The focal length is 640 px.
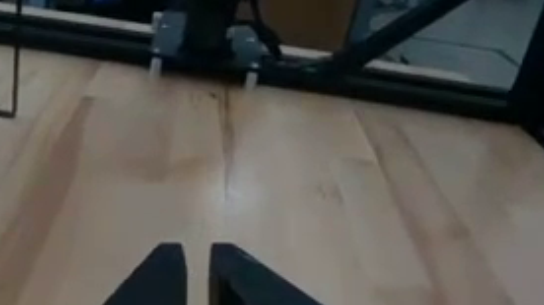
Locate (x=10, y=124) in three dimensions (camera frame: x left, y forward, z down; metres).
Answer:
(0.220, 0.511, -0.024)

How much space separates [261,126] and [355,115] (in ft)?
0.42

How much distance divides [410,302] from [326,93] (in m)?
0.38

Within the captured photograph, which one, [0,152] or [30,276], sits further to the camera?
[0,152]

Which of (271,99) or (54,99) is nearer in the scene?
(54,99)

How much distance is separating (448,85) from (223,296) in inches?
29.67

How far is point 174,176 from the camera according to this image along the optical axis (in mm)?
494

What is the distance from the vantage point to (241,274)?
9.3cm

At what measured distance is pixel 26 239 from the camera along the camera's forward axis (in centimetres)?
37.4

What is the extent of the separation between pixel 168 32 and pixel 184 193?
0.999 feet

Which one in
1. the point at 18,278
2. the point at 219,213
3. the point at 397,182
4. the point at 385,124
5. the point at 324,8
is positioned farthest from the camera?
the point at 324,8

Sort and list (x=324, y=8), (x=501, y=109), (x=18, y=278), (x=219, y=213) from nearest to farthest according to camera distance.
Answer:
(x=18, y=278)
(x=219, y=213)
(x=501, y=109)
(x=324, y=8)

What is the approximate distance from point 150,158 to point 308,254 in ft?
0.51

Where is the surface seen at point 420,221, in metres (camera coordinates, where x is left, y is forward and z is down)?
(-0.110, 0.517, 0.053)

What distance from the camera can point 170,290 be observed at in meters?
0.09

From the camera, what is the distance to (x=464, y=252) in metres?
0.49

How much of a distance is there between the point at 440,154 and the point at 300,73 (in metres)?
0.18

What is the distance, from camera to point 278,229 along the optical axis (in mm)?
455

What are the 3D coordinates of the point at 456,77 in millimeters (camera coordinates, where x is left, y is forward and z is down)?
(-227, 869, -94)

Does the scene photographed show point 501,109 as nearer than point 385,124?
No

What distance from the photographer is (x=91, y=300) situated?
0.34m

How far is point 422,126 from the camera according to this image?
716 millimetres

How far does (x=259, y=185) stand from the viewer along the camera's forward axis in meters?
0.51
